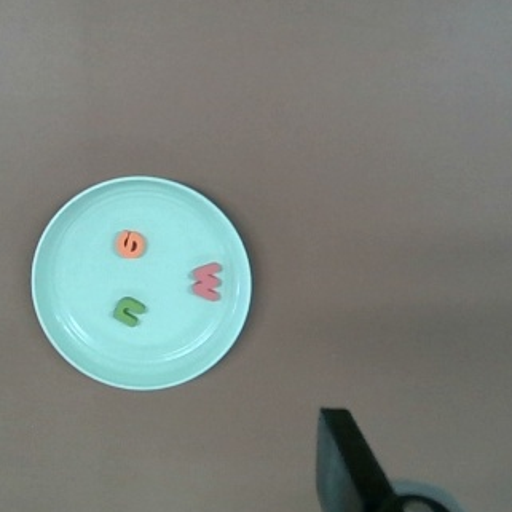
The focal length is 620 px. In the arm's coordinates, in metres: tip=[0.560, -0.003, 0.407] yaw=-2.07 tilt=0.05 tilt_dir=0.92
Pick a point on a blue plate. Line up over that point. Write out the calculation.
Blue plate: pixel (155, 342)
Going straight down, the gripper lands at: (190, 214)
Error right in the image: about -0.035 m
Error up in the image: about -0.123 m
Image right, in the arm's axes = (cos(yaw), sin(yaw)) = (cos(-2.07), sin(-2.07)) = (-0.479, -0.878)
Image up, in the arm's axes = (-sin(yaw), cos(yaw)) = (0.878, -0.479)
Move = error right * image right + error up * image up = -0.035 * (-0.479, -0.878) + (-0.123) * (0.878, -0.479) = (-0.091, 0.090) m
New position = tip + move = (0.560, -0.003) + (-0.091, 0.090) = (0.469, 0.087) m
Distance to move = sqrt((-0.091)^2 + 0.090^2) = 0.128 m
Lined up before the move (within 0.02 m)? 0.128 >= 0.02, so no
